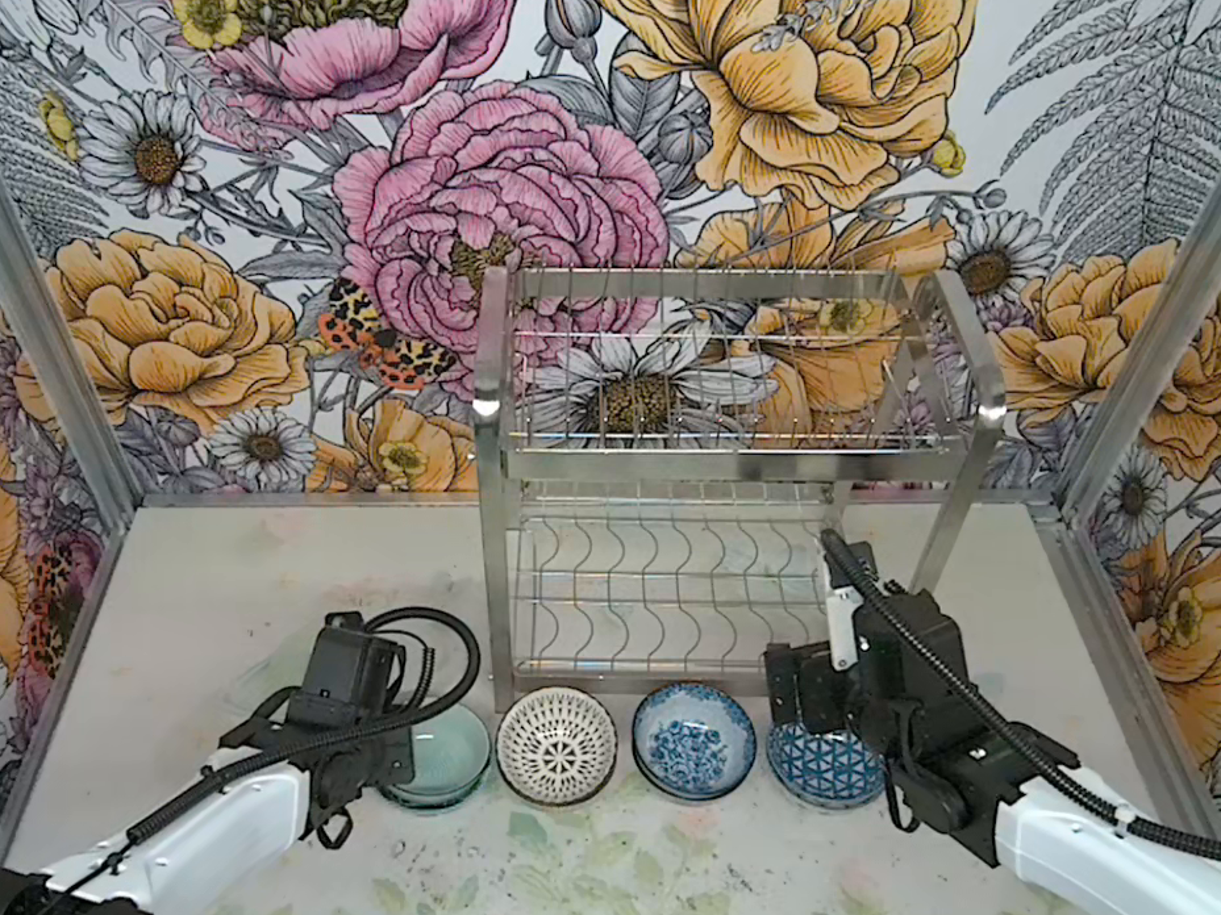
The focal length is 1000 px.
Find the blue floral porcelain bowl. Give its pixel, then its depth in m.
(695, 740), 0.980 m
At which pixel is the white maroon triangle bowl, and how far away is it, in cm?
(557, 747), 97.4 cm
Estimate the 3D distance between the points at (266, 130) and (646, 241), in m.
0.38
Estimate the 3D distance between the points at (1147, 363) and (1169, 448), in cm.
9.7
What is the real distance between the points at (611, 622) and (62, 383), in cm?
64.9
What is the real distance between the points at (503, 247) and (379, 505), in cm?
37.2
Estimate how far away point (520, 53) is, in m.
0.87
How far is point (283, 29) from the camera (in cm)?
85.4
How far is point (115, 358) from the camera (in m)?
1.10
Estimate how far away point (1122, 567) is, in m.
1.20
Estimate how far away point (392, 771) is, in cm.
83.2
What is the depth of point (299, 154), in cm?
93.8
